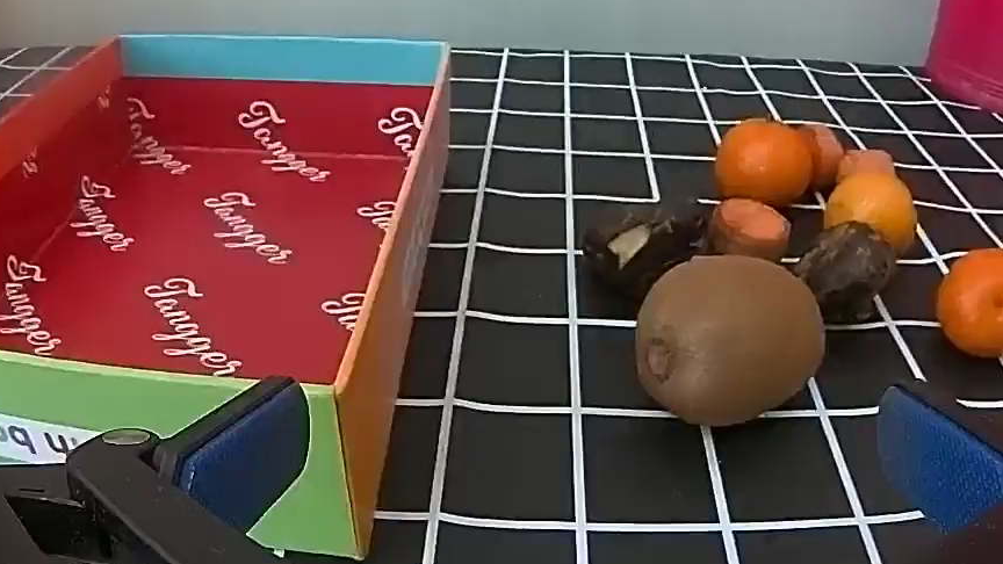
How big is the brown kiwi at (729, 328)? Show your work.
Physical size ~ 5.0 cm
Edge pixels: (729, 255), (729, 425)
Size in the image = 425 - 255 = 170 px
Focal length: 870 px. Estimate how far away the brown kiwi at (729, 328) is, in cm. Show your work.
Depth = focal length * physical size / size in the image = 870 * 5.0 / 170 = 25.6 cm
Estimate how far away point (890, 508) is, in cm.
22.7
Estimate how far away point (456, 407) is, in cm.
25.6
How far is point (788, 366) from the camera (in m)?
0.246
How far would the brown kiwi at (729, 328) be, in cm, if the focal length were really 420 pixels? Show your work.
Depth = focal length * physical size / size in the image = 420 * 5.0 / 170 = 12.4 cm
